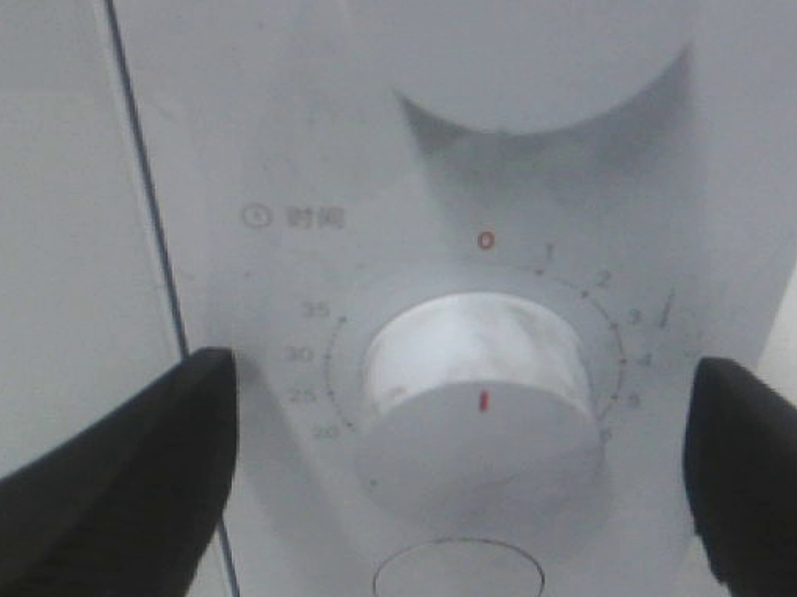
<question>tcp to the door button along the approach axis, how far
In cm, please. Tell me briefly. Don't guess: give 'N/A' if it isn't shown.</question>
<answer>2.1 cm from the fingertips.</answer>
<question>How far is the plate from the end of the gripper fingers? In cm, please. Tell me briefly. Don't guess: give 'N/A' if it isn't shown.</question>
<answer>N/A</answer>
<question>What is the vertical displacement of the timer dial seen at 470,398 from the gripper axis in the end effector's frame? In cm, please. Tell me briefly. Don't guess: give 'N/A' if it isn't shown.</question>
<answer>The timer dial seen at 470,398 is 0.9 cm up.</answer>
